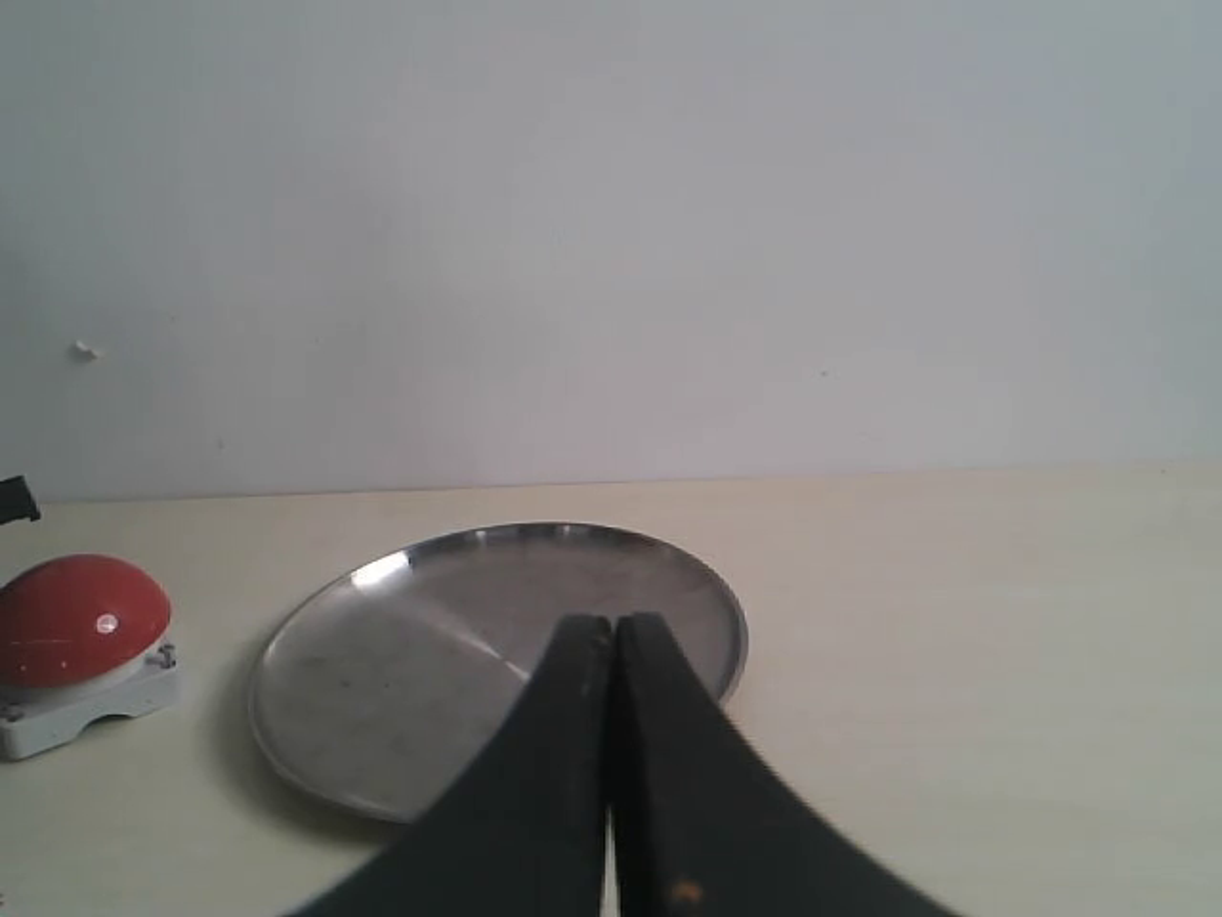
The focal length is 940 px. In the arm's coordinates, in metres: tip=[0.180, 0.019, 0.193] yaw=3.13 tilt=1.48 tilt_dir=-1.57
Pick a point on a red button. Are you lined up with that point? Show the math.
Red button: pixel (77, 640)
Where the gripper would land if lowered straight down: below the picture
Error right in the picture ≈ -0.266 m
Error up in the picture ≈ 0.268 m
Picture right, in the arm's axes = (cos(yaw), sin(yaw)) = (cos(3.13), sin(3.13)) = (-1.000, 0.012)
Picture up, in the arm's axes = (-sin(yaw), cos(yaw)) = (-0.012, -1.000)
Move = error right · picture right + error up · picture up = -0.266 · (-1.000, 0.012) + 0.268 · (-0.012, -1.000) = (0.263, -0.271) m
New position = tip + move = (0.180, 0.019) + (0.263, -0.271) = (0.443, -0.252) m
Length of the move = √(0.263² + (-0.271)²) = 0.378 m
Lined up (within 0.02 m)? 0.378 ≥ 0.02, so no
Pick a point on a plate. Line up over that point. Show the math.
Plate: pixel (480, 652)
Where the gripper would land if lowered straight down: below the picture
Error right in the picture ≈ -0.089 m
Error up in the picture ≈ 0.307 m
Picture right, in the arm's axes = (cos(yaw), sin(yaw)) = (cos(3.13), sin(3.13)) = (-1.000, 0.012)
Picture up, in the arm's axes = (-sin(yaw), cos(yaw)) = (-0.012, -1.000)
Move = error right · picture right + error up · picture up = -0.089 · (-1.000, 0.012) + 0.307 · (-0.012, -1.000) = (0.085, -0.308) m
New position = tip + move = (0.180, 0.019) + (0.085, -0.308) = (0.265, -0.289) m
Length of the move = √(0.085² + (-0.308)²) = 0.320 m
Already lined up (within 0.02 m)? 0.320 ≥ 0.02, so no
